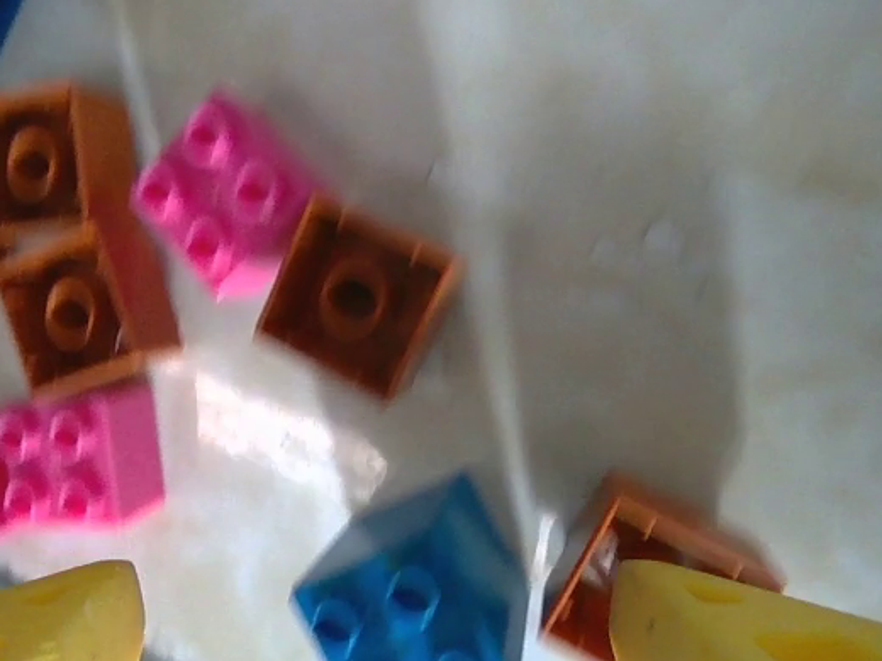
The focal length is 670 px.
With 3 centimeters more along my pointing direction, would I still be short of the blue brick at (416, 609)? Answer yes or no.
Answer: No
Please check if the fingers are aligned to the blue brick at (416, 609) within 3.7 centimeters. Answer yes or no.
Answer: Yes
